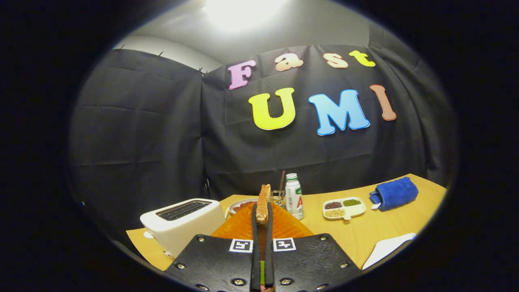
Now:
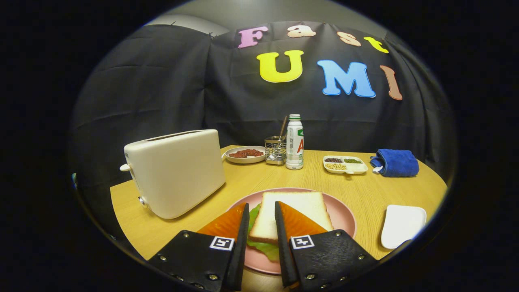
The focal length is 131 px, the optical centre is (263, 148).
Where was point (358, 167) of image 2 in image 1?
[356, 209]
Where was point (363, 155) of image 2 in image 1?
[363, 190]
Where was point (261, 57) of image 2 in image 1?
[253, 100]
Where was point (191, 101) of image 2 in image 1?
[189, 150]
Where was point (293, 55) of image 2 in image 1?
[284, 94]
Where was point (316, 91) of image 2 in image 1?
[310, 132]
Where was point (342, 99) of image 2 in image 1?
[338, 136]
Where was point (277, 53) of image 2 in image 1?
[269, 94]
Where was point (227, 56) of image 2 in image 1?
[220, 100]
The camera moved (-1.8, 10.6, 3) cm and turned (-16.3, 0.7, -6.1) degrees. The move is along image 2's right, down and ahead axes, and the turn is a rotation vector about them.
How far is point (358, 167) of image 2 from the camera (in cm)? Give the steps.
Match in image 1: (356, 209)
Lens distortion: too large to triangulate
Depth: about 34.8 cm
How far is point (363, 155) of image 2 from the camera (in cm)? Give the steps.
Match in image 1: (363, 190)
Lens distortion: too large to triangulate
Depth: about 49.5 cm
